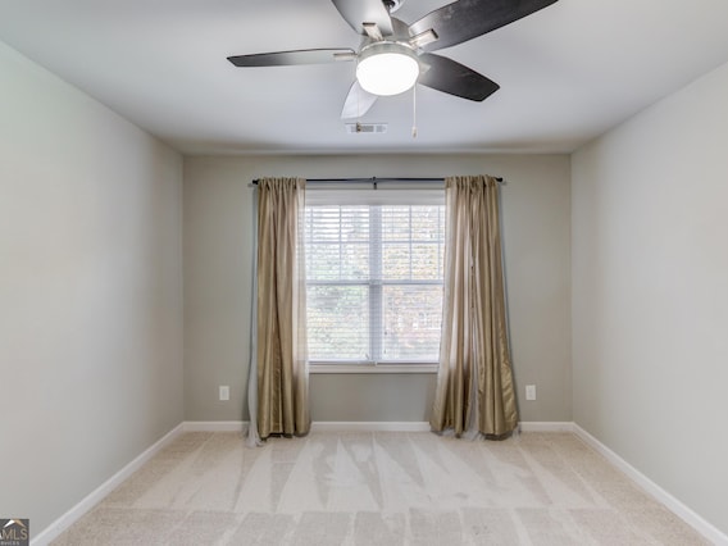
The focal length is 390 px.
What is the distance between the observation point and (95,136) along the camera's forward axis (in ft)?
7.60

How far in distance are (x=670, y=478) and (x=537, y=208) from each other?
2.08 meters

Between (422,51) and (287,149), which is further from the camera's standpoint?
(287,149)

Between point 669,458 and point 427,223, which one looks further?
point 427,223

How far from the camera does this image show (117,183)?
253 centimetres

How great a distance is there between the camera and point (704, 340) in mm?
2073

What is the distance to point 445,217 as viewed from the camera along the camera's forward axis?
335 cm

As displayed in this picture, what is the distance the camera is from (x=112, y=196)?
248 cm

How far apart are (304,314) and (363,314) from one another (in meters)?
0.52

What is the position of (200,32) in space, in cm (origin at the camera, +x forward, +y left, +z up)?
(166, 70, 102)

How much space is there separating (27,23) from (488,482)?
3368 millimetres

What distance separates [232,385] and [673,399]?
3.12 meters

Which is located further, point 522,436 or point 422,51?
point 522,436

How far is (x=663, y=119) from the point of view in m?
2.35

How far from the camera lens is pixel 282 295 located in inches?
127

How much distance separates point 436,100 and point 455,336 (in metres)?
1.82

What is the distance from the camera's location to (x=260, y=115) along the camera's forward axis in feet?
8.32

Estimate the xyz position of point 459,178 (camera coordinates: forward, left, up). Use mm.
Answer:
(3299, -795, 787)

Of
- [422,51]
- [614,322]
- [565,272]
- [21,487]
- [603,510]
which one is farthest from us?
[565,272]

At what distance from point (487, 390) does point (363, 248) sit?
1553mm

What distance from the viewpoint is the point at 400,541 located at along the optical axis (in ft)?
6.54

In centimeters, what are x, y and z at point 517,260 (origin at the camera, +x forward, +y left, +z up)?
(339, -131, 10)

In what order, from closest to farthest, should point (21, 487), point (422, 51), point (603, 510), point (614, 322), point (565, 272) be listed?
1. point (422, 51)
2. point (21, 487)
3. point (603, 510)
4. point (614, 322)
5. point (565, 272)
